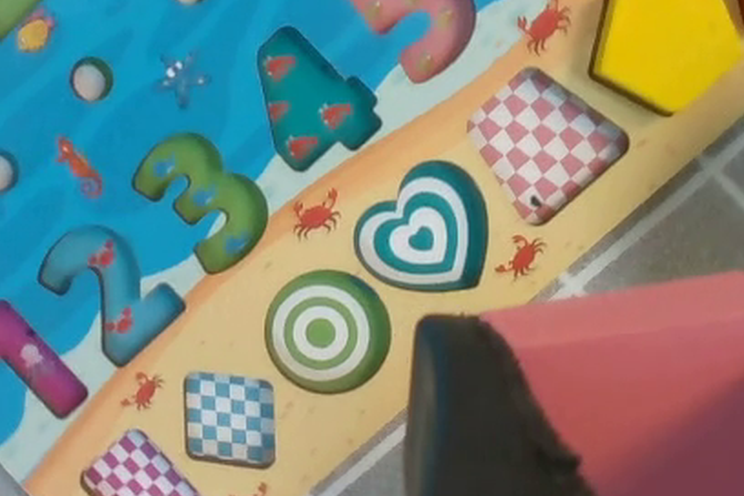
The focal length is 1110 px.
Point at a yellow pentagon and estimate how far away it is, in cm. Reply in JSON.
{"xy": [668, 41], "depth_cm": 28.2}
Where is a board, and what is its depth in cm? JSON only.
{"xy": [356, 13], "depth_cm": 29.7}
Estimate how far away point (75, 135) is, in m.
0.308
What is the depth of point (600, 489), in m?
0.116
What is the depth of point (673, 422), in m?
0.113
